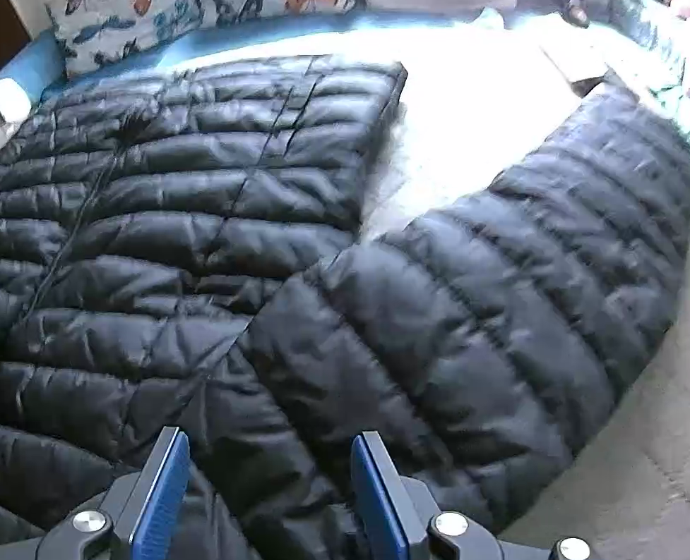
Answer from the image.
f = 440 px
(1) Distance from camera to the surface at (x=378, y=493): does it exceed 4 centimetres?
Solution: Yes.
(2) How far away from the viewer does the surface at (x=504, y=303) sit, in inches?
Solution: 6.7 inches.
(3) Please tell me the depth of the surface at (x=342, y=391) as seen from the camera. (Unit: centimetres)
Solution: 16.1 centimetres.
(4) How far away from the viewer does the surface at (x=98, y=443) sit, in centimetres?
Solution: 15.8 centimetres.
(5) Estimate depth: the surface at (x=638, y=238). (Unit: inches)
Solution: 7.5 inches.
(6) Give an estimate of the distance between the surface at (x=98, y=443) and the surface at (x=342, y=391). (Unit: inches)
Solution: 4.3 inches.
